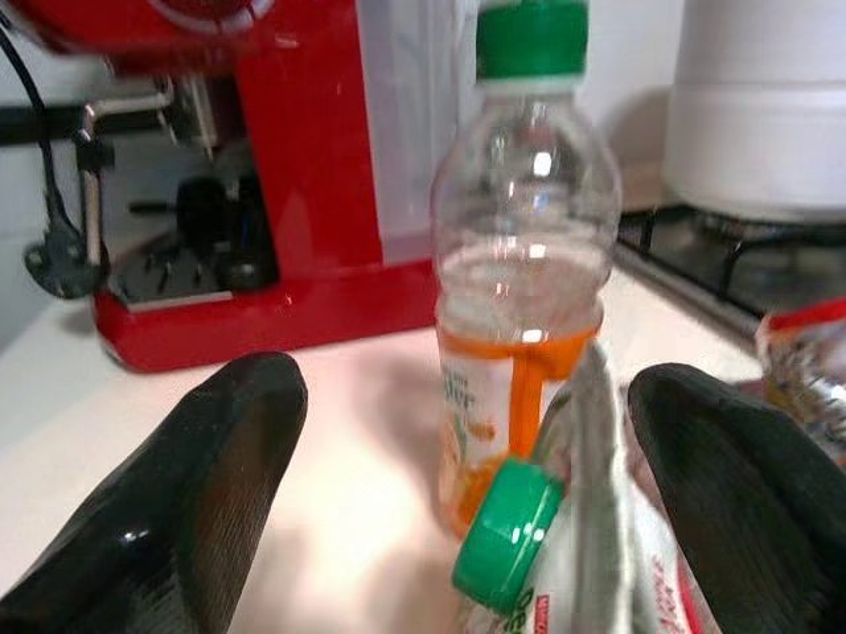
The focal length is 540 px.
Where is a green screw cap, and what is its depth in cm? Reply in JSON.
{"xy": [516, 515], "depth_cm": 10.1}
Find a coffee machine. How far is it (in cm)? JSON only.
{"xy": [300, 254], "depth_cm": 32.4}
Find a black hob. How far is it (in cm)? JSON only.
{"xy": [742, 271], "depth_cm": 38.1}
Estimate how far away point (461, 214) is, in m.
0.149
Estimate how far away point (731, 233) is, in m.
0.433
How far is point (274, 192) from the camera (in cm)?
30.7
